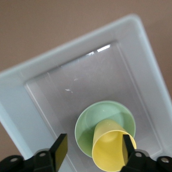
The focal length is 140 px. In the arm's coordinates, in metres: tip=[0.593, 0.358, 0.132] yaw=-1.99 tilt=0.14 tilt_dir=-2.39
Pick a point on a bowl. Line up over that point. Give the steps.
Bowl: at (106, 114)
Where the gripper would land: (90, 106)
Offset right in the image ≈ 0.035 m
Offset up in the image ≈ -0.020 m
Image right, in the arm's axes = (cos(yaw), sin(yaw)) = (cos(-1.99), sin(-1.99)) = (-0.407, -0.913)
Image up, in the arm's axes = (-sin(yaw), cos(yaw)) = (0.913, -0.407)
Move = offset right × image right + offset up × image up = 0.035 × (-0.407, -0.913) + (-0.020) × (0.913, -0.407) = (-0.033, -0.024) m
New position = tip + move = (0.593, 0.358) + (-0.033, -0.024) = (0.560, 0.334) m
Distance to move = √((-0.033)² + (-0.024)²) = 0.041 m
Already lined up (within 0.02 m)? 0.041 ≥ 0.02, so no
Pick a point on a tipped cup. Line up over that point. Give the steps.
Tipped cup: at (109, 148)
Where the gripper would land: (90, 106)
Offset right in the image ≈ 0.037 m
Offset up in the image ≈ -0.083 m
Image right, in the arm's axes = (cos(yaw), sin(yaw)) = (cos(-1.99), sin(-1.99)) = (-0.407, -0.913)
Image up, in the arm's axes = (-sin(yaw), cos(yaw)) = (0.913, -0.407)
Move = offset right × image right + offset up × image up = 0.037 × (-0.407, -0.913) + (-0.083) × (0.913, -0.407) = (-0.091, 0.000) m
New position = tip + move = (0.593, 0.358) + (-0.091, 0.000) = (0.502, 0.358) m
Distance to move = √((-0.091)² + 0.000²) = 0.091 m
Already lined up (within 0.02 m)? 0.091 ≥ 0.02, so no
